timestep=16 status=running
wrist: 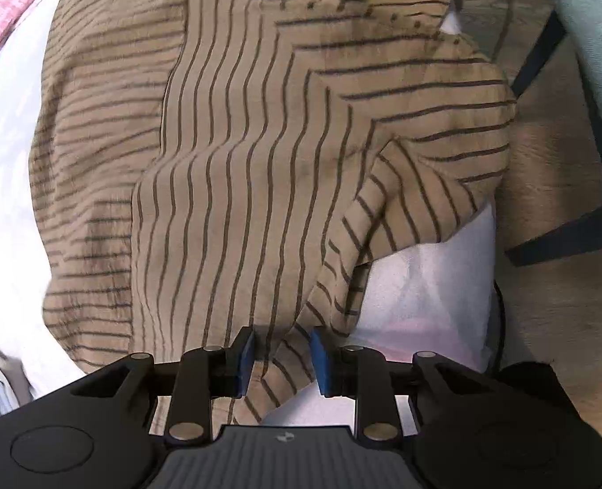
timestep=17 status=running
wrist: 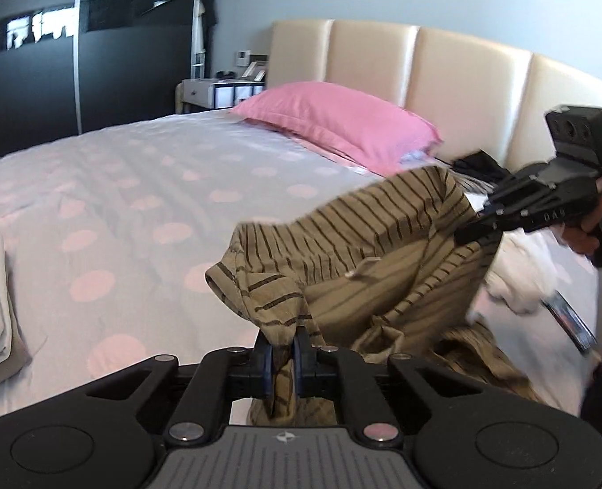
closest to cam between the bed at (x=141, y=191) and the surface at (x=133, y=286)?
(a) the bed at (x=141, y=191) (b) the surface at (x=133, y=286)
(b) the surface at (x=133, y=286)
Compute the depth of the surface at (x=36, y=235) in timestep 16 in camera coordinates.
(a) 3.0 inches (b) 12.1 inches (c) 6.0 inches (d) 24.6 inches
(b) 12.1 inches
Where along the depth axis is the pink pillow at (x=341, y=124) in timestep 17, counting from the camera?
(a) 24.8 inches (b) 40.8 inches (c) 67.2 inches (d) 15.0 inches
(b) 40.8 inches
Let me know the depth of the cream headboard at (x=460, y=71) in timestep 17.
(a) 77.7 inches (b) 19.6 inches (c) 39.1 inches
(c) 39.1 inches
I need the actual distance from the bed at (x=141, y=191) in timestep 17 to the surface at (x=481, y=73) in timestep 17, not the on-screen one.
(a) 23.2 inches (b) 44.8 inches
(b) 44.8 inches
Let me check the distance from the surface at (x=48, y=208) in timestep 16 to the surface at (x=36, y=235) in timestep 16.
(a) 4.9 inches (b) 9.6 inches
(a) 4.9 inches
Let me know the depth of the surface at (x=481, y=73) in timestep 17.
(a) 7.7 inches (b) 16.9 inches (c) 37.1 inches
(c) 37.1 inches
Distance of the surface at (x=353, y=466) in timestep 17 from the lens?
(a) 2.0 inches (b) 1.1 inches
(a) 2.0 inches
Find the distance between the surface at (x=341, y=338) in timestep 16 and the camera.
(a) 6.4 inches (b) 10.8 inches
(a) 6.4 inches
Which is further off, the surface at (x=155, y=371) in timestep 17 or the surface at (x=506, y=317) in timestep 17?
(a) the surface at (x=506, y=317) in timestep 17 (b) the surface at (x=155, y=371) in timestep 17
(a) the surface at (x=506, y=317) in timestep 17
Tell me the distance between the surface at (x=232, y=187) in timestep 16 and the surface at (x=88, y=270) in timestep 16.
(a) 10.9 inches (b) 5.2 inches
(b) 5.2 inches
